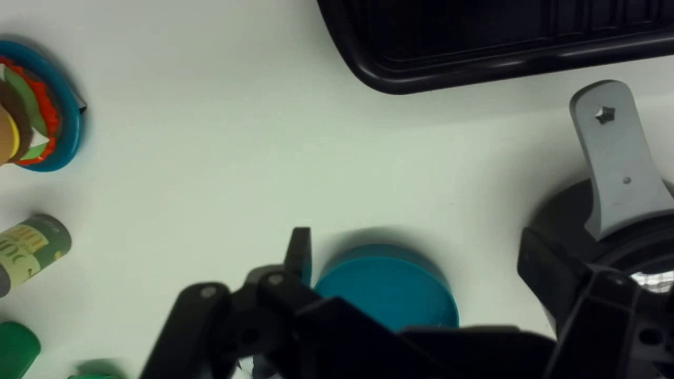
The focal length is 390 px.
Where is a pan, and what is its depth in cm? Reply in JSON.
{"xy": [386, 289], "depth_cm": 31.0}
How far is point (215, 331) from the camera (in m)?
0.095
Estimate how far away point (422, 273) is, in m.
0.297
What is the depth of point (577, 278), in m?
0.122
